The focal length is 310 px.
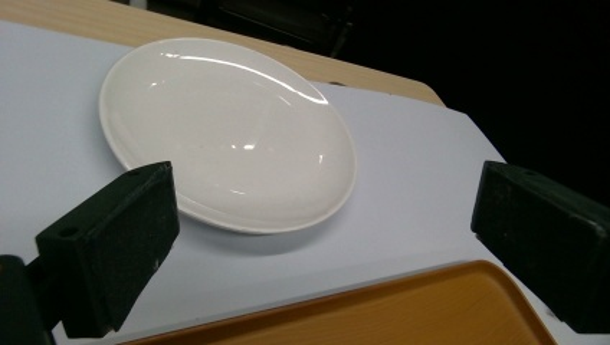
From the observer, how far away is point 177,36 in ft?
1.073

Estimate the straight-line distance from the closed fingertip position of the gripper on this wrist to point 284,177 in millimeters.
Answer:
139

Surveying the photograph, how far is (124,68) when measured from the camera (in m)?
0.227

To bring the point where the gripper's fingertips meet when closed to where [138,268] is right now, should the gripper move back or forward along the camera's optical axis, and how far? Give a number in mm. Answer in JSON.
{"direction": "back", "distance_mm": 38}

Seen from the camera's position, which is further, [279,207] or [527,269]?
[279,207]

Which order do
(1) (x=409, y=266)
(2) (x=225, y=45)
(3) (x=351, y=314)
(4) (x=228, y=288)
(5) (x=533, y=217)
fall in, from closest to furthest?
(5) (x=533, y=217), (4) (x=228, y=288), (3) (x=351, y=314), (1) (x=409, y=266), (2) (x=225, y=45)

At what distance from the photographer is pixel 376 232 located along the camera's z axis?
25.8 centimetres

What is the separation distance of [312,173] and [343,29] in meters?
0.976

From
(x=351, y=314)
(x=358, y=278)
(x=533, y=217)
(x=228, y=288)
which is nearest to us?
(x=533, y=217)

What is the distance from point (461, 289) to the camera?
25.8 cm

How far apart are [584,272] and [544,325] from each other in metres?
0.272

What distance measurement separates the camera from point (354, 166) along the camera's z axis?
0.877 ft

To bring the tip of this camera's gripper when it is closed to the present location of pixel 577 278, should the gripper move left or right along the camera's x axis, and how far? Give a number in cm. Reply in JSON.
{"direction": "right", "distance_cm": 4.9}

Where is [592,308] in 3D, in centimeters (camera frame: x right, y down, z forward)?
(6.0, 2.8, 6.5)

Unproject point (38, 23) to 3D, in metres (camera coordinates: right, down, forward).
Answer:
(-0.214, -0.119, 0.248)

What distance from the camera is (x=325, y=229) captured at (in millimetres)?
236

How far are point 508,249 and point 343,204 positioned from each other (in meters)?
0.178

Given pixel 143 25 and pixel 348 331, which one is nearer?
pixel 348 331

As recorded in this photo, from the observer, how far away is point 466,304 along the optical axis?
0.251m

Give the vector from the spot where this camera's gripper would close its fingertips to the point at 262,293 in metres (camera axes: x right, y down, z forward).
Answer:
(-0.035, 0.070, 0.073)

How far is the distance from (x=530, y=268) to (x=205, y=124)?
8.76 inches

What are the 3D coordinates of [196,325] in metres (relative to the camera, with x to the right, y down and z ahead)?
(-0.052, 0.074, 0.149)

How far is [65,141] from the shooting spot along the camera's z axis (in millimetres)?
188

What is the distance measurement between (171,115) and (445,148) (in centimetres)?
33.5

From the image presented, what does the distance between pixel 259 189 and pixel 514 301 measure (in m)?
0.245

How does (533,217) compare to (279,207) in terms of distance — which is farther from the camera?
(279,207)

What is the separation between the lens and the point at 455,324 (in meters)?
0.233
